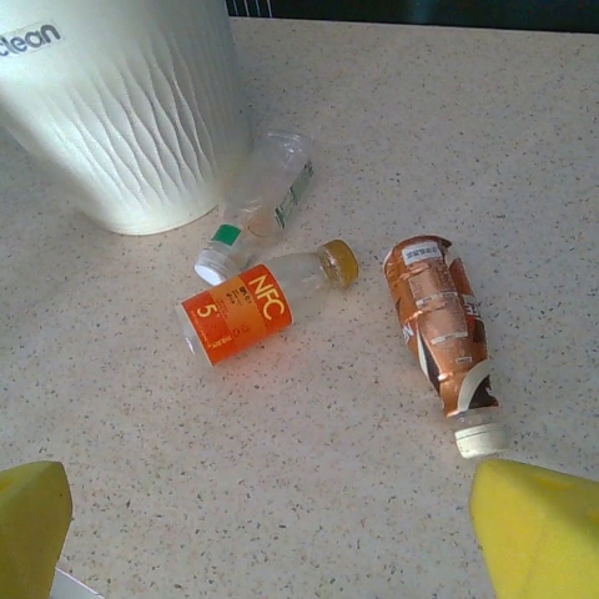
In image coordinates, the copper-labelled bottle near (x=439, y=327) lies on the following side of the gripper: right.
Horizontal side of the orange-labelled bottle near (x=238, y=313) where the fingertips appear: right
